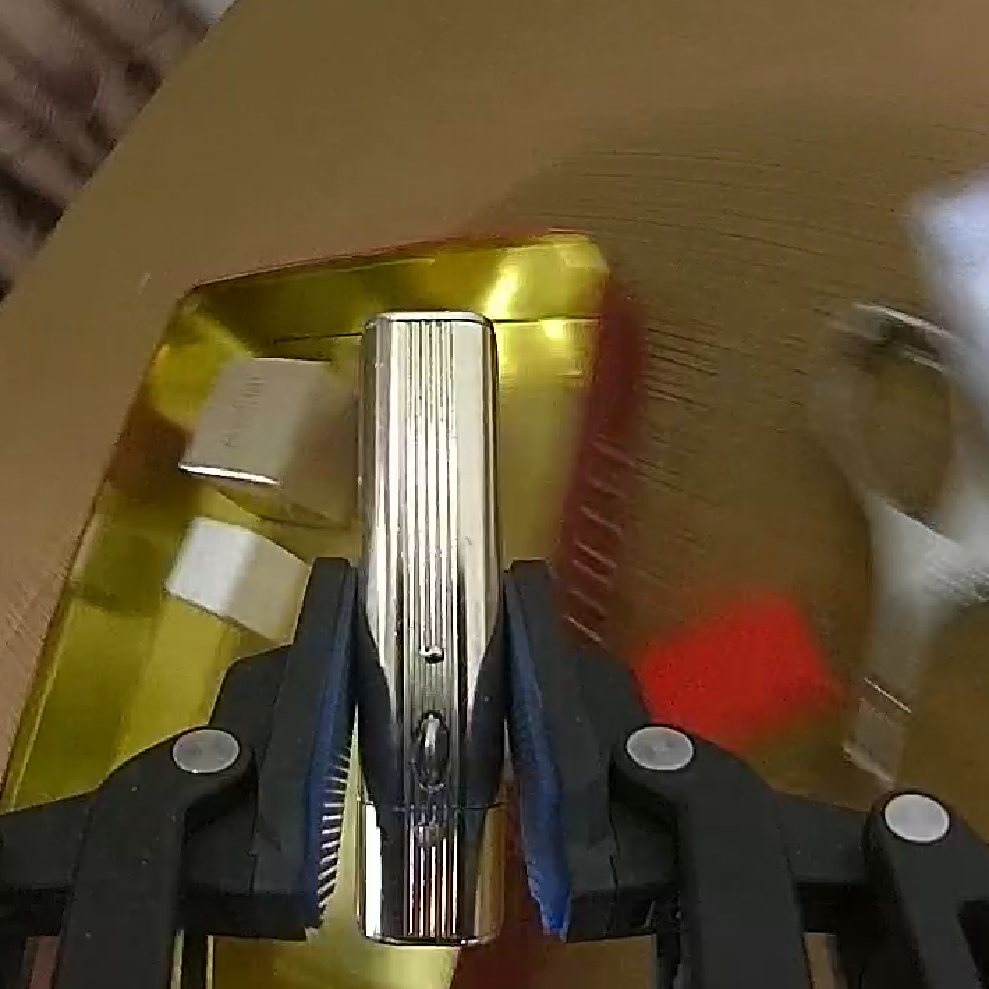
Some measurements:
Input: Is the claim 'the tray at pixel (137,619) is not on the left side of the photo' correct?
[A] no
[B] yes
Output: A
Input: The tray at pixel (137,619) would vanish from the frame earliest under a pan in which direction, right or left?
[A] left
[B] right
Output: B
